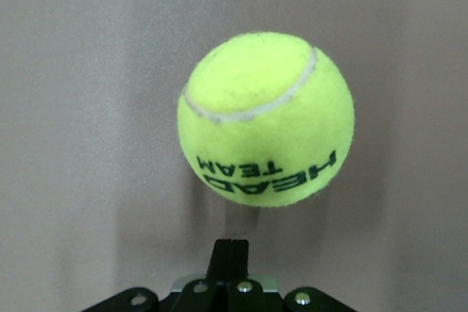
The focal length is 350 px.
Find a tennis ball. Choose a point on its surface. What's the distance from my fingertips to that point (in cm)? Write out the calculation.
Where the fingertips would meet: pixel (230, 259), depth: about 16.4 cm
Tennis ball: pixel (266, 105), depth: about 10.8 cm
Ahead = object depth - fingertip depth = 10.8 - 16.4 = -5.6 cm
Right of the fingertips: about 1.5 cm
Down from the fingertips: about -6.9 cm
Distance = sqrt(ahead^2 + right^2 + down^2) = sqrt((-5.6)^2 + 1.5^2 + (-6.9)^2) = 9.0 cm
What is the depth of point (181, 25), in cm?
15.8
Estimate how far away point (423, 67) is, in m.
0.17
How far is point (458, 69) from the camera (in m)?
0.17
